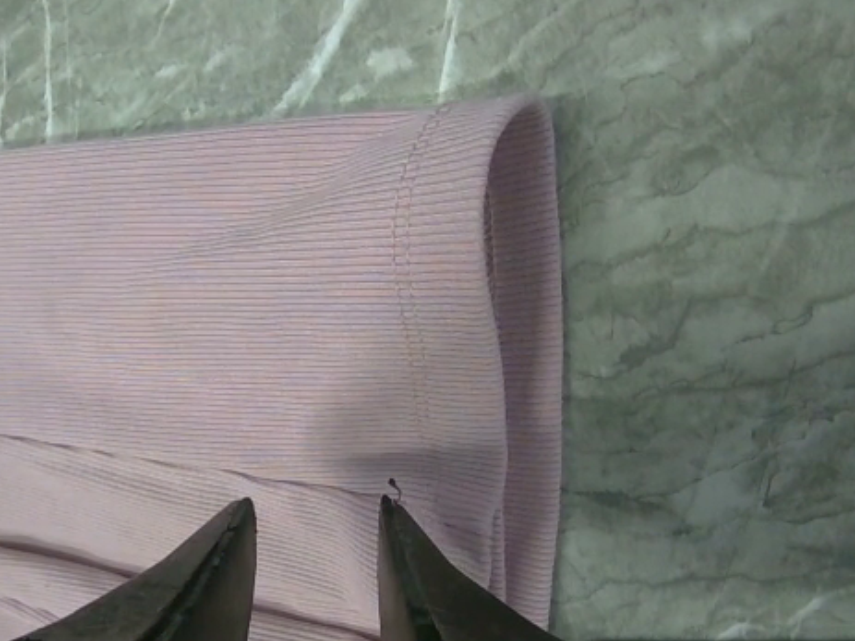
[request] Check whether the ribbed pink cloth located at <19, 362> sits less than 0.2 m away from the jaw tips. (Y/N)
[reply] Y
